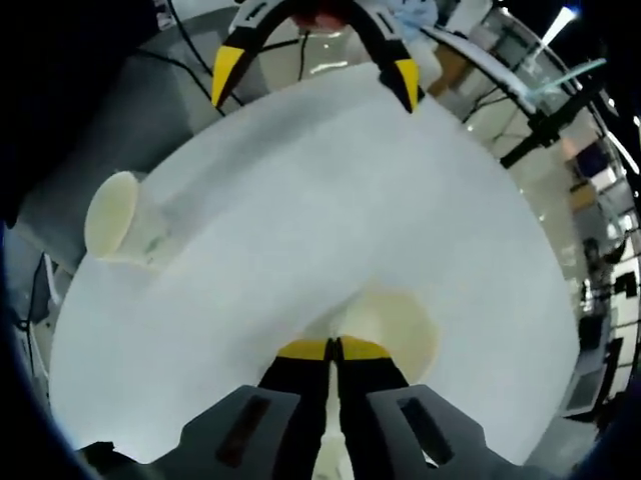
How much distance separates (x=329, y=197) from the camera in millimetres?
226

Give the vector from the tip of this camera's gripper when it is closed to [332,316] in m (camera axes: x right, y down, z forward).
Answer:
(-0.011, 0.014, 0.065)

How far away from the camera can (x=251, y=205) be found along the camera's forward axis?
0.680 ft

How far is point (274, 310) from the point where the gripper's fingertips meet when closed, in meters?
0.086

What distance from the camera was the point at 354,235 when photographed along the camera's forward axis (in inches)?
8.62

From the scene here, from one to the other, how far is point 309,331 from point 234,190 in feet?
0.540

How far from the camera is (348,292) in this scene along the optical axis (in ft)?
0.663

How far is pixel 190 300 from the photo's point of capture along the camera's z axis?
0.170m

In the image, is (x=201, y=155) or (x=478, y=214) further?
(x=478, y=214)

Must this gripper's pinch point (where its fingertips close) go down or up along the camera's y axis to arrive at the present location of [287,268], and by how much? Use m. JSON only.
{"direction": "up", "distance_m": 0.032}

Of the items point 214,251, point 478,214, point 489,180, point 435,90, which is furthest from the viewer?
point 435,90

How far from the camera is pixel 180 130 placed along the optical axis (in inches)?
8.48

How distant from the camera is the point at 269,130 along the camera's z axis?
238 mm

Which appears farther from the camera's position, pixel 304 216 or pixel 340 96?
pixel 340 96

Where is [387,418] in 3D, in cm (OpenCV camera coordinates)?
(1.6, 5.1, 4.5)

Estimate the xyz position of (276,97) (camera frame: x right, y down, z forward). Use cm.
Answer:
(-8.3, -22.1, 25.9)

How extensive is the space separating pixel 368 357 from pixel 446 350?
7.12 inches

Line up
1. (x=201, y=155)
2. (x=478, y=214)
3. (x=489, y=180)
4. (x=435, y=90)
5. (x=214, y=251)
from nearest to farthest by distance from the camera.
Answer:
(x=214, y=251)
(x=201, y=155)
(x=478, y=214)
(x=489, y=180)
(x=435, y=90)

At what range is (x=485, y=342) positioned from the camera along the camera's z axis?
8.49 inches

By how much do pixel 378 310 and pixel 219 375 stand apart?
17.2cm

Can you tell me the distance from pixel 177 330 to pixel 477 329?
354mm

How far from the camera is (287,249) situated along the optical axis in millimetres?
203

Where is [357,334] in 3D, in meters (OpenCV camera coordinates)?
(0.024, 0.088, 0.191)

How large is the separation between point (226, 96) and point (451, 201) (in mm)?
289

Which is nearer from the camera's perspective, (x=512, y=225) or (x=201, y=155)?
(x=201, y=155)

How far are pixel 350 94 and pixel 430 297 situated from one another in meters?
0.325

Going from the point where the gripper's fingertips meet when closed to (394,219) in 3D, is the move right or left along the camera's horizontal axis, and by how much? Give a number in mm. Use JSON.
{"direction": "right", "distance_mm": 60}
